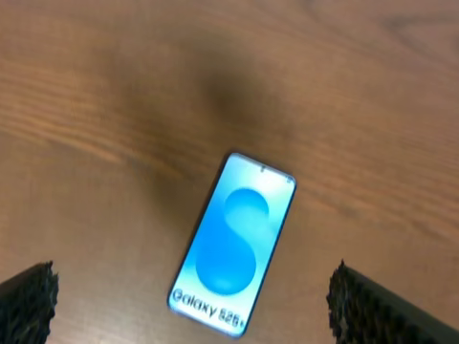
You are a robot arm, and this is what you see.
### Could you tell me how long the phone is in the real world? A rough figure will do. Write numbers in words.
one hundred fifty-six millimetres

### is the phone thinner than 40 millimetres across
no

